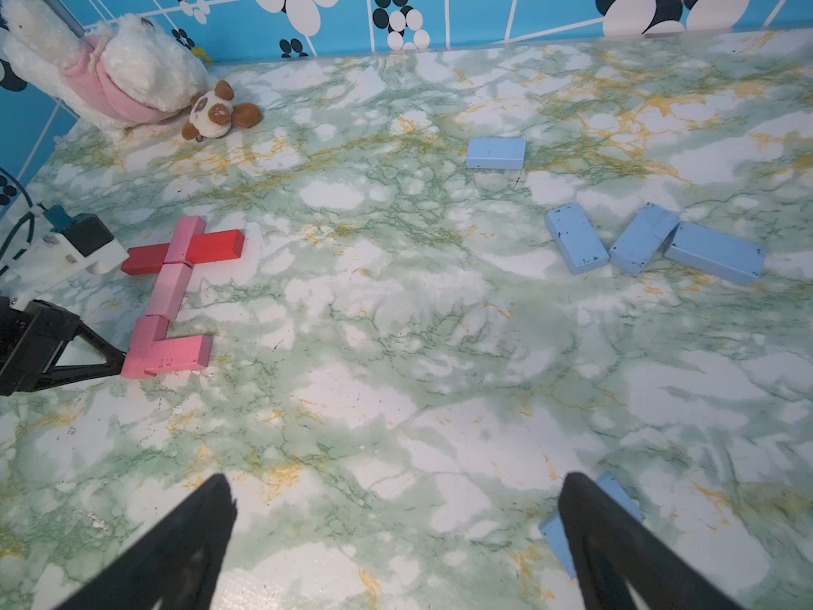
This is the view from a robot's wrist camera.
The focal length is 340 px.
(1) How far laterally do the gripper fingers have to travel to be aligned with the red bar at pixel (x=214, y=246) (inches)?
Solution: 8.0 left
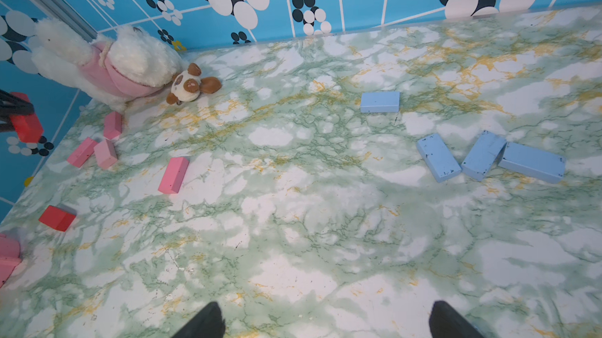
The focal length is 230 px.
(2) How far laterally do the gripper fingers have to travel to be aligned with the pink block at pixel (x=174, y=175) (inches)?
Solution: 9.9 left
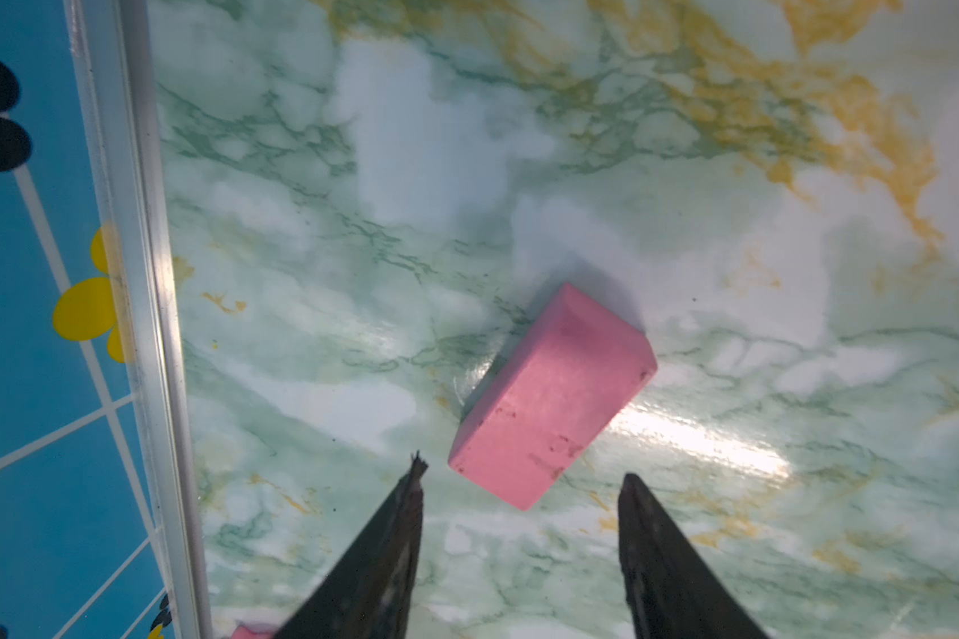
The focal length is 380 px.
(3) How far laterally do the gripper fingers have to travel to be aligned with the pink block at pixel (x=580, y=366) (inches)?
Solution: 0.6 right
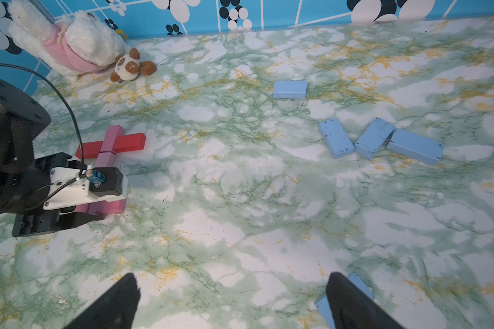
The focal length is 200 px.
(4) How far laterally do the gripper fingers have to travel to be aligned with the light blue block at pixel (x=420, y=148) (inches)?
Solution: 10.6 right
